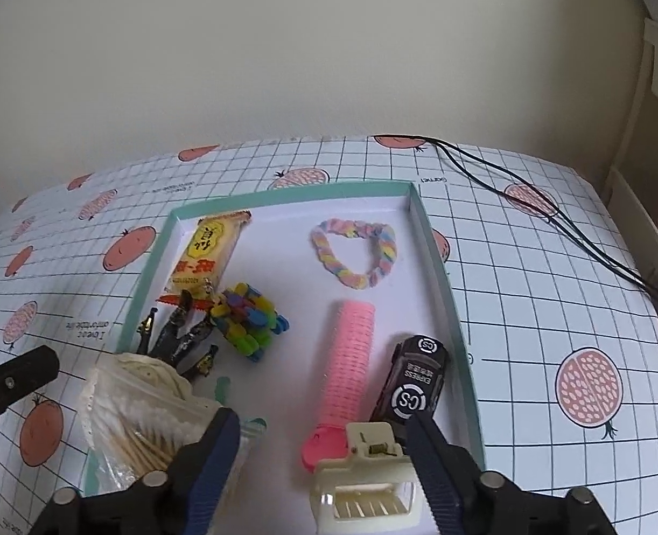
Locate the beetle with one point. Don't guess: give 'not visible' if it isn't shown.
not visible

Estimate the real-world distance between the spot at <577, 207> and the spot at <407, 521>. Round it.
The segment joining the spot at <577, 207> and the spot at <407, 521> has a length of 37 centimetres.

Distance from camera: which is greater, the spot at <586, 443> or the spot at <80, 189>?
Between the spot at <586, 443> and the spot at <80, 189>, the more distant from the lens is the spot at <80, 189>.

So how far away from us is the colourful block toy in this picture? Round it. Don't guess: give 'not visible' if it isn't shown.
The estimated depth of the colourful block toy from the camera is 20 centimetres.

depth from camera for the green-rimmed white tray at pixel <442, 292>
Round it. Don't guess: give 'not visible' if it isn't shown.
The green-rimmed white tray at pixel <442, 292> lies at roughly 21 centimetres from the camera.

